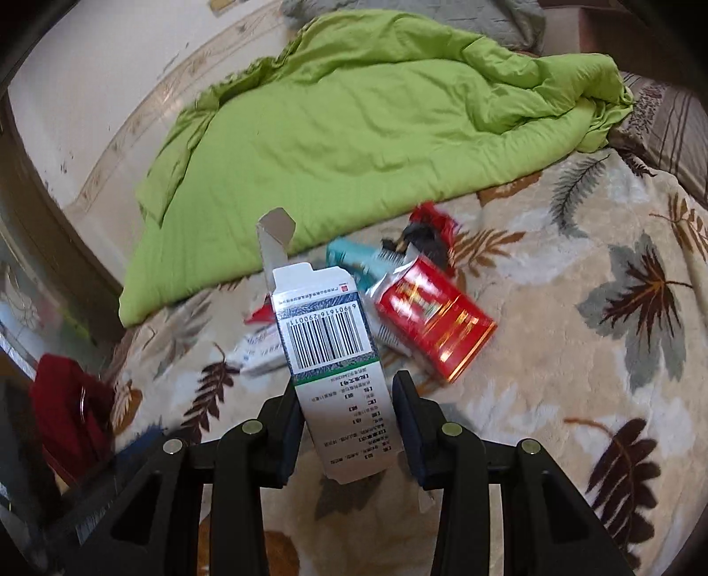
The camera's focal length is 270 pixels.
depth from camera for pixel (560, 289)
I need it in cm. 17 cm
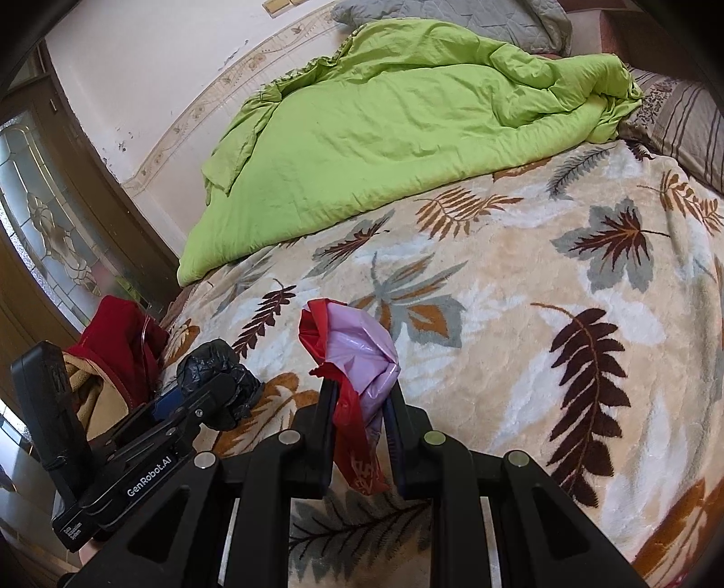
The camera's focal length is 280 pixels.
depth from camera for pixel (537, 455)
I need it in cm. 12 cm
